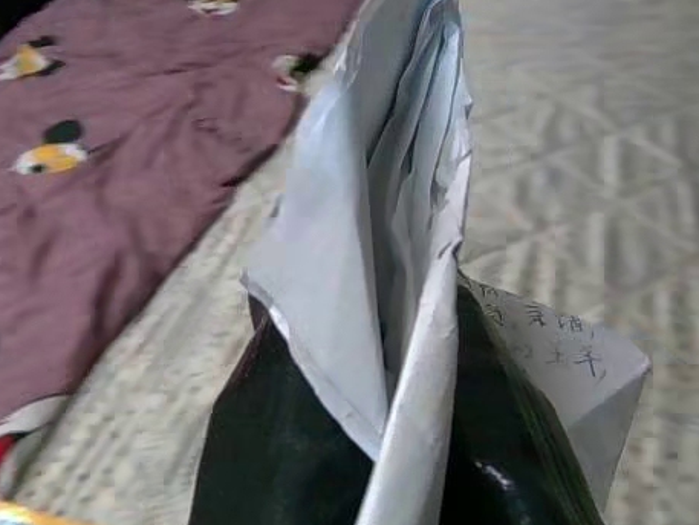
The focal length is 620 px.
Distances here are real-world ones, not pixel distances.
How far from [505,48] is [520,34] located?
1.81 inches

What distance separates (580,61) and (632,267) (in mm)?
380

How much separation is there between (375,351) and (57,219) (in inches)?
26.12

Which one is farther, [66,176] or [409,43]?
[66,176]

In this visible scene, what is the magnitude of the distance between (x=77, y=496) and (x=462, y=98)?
17.74 inches

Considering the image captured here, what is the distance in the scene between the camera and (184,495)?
1.437 feet

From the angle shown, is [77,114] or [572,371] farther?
[77,114]

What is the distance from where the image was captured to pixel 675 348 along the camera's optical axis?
1.614 ft

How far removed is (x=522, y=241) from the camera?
58.8cm

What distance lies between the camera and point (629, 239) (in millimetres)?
578

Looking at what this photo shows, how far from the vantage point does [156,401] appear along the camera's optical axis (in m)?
0.50

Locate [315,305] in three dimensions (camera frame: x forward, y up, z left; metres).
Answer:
(0.065, -0.004, 0.004)

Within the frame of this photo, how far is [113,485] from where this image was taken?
1.469ft

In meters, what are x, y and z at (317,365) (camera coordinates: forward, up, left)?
(0.062, -0.010, 0.003)

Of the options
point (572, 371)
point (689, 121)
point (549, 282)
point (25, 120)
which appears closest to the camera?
point (572, 371)

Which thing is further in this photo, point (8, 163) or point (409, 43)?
point (8, 163)

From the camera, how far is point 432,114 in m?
0.10

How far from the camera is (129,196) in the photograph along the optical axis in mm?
661

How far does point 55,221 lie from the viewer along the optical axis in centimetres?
64.0

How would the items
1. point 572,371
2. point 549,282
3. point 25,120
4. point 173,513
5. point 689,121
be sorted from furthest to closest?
1. point 25,120
2. point 689,121
3. point 549,282
4. point 173,513
5. point 572,371

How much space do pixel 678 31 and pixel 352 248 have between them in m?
0.96

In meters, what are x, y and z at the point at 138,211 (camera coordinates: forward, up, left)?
(0.640, 0.053, 0.223)

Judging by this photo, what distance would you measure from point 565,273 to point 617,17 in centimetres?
53.1
